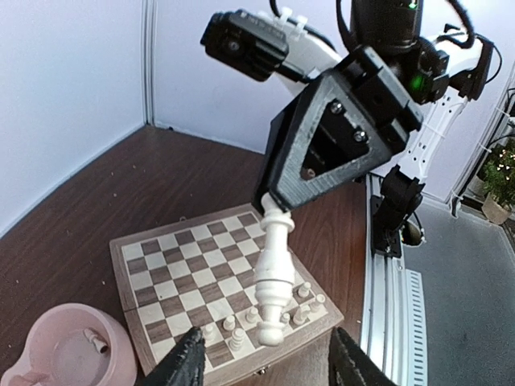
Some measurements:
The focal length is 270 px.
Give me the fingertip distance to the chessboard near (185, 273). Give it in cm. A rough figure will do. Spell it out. Thirty-three centimetres
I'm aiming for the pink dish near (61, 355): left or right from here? Left
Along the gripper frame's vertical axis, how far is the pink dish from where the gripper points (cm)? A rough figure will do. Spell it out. Twenty-one centimetres down
